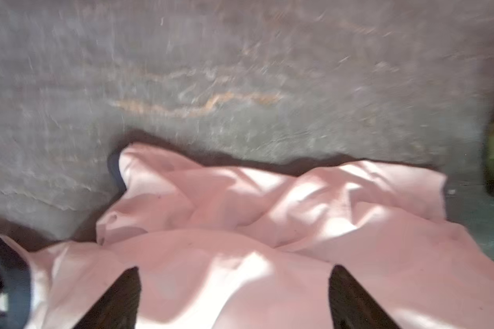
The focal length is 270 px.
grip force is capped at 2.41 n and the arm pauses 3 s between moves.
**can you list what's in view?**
a pale pink piece of fabric with dark trim, a worn grey surface, two dark gripper fingertips and a bit of something green at the right edge.

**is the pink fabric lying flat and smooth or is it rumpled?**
it's rumpled, with lots of creases and folds.

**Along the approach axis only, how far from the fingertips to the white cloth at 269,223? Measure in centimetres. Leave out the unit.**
13.9

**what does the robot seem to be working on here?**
handling or folding fabric

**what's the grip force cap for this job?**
2.41 n

